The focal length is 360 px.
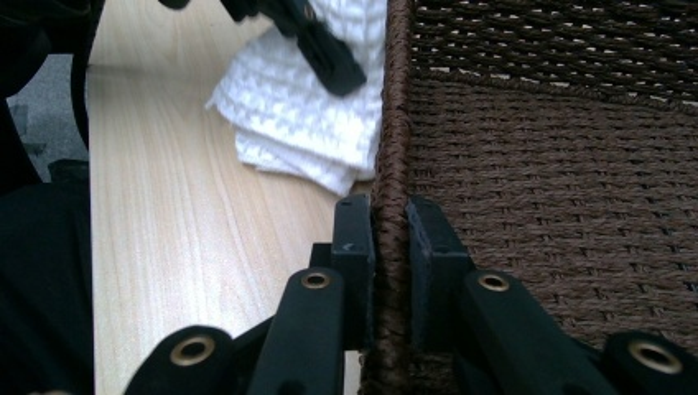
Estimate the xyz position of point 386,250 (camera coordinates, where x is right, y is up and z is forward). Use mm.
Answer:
(9, -14, 90)

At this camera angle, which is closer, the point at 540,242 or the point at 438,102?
the point at 540,242

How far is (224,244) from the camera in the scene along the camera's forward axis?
21.6cm

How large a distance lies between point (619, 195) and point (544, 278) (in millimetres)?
93

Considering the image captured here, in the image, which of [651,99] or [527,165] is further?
[651,99]

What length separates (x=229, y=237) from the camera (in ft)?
0.715

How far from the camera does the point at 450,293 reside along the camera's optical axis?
2.88 inches

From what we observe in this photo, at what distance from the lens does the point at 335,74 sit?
19.0 centimetres

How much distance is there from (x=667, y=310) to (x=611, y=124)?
0.142 m

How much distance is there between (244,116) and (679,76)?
32.0 cm

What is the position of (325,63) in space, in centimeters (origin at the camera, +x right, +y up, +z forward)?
(-1.2, 6.9, 18.4)

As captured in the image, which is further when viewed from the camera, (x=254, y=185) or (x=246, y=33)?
(x=246, y=33)

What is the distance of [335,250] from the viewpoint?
0.074 meters

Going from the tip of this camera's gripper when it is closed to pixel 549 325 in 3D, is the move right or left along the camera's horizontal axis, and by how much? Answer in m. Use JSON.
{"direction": "right", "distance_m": 0.023}

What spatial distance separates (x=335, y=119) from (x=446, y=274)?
149 millimetres

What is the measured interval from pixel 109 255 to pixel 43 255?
0.373 ft

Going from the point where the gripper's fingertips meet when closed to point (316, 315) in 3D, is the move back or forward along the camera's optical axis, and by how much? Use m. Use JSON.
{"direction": "back", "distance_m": 0.054}

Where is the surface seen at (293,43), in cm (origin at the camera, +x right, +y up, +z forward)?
(-2.9, 8.3, 19.2)

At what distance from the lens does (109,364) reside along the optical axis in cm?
17.8

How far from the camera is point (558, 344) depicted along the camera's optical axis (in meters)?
0.052

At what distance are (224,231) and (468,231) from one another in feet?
0.477

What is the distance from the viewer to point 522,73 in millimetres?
276

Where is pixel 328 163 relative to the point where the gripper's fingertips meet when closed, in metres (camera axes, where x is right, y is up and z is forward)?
(-0.021, 0.027, 0.108)

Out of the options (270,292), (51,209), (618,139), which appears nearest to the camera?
(270,292)

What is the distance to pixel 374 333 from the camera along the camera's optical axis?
0.264ft

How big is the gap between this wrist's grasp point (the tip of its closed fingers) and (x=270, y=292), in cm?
11.3

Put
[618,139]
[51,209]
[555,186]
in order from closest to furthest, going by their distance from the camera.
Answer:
[555,186]
[618,139]
[51,209]
